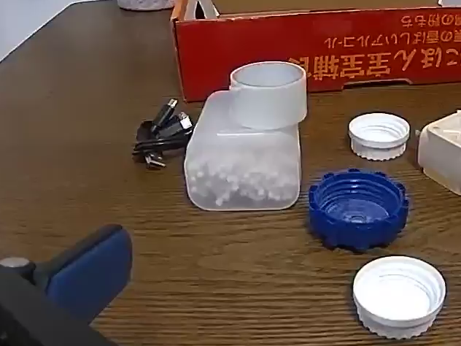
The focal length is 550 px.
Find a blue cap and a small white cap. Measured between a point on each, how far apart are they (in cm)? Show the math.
Blue cap: pixel (357, 210), depth ~ 28.5 cm
Small white cap: pixel (379, 135), depth ~ 35.8 cm
Difference across the image ~ 4.1 cm
Depth difference = 35.8 - 28.5 = 7.3 cm
Distance = sqrt(difference across the image**2 + depth difference**2) = sqrt(4.1**2 + 7.3**2) = 8.4 cm
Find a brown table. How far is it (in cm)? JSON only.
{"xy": [18, 133], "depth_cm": 40.1}
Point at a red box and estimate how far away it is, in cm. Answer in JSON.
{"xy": [361, 46], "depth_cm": 44.0}
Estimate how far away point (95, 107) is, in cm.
44.3
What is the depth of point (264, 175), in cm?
30.3
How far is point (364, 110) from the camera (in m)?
0.425
